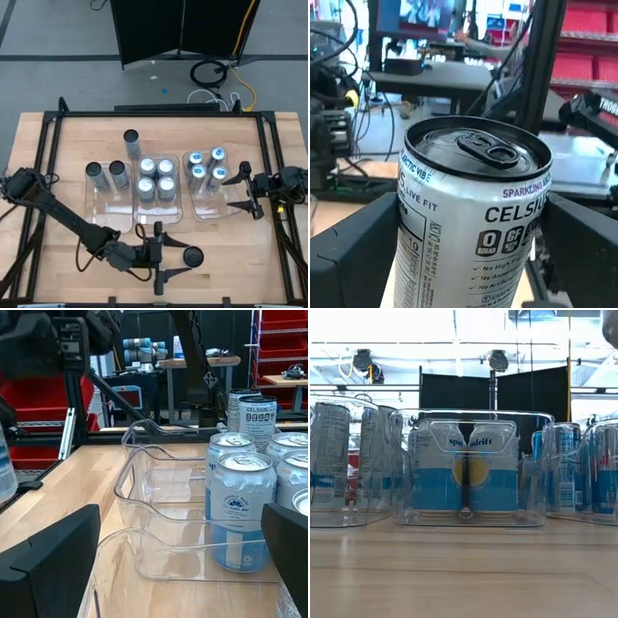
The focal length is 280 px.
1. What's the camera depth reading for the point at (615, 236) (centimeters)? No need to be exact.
7
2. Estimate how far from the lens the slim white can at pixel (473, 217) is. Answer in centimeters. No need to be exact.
8
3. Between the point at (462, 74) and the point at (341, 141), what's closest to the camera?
point at (341, 141)
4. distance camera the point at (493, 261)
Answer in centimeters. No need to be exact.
9
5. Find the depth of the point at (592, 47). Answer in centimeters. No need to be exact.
237
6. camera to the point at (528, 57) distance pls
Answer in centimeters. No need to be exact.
42
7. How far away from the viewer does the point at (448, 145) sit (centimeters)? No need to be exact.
10
